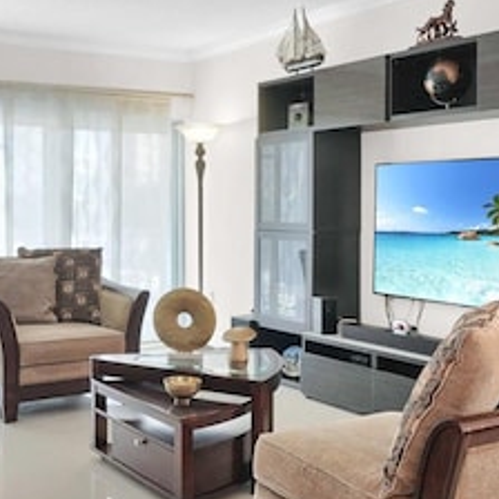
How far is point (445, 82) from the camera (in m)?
4.113
